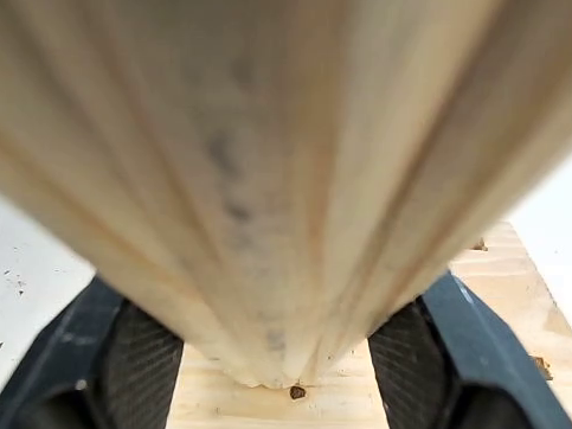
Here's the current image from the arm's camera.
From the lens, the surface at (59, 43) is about 0.038 m away.
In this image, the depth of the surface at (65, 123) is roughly 0.042 m.
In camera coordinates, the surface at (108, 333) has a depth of 0.058 m.
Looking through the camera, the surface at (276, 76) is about 0.039 m away.
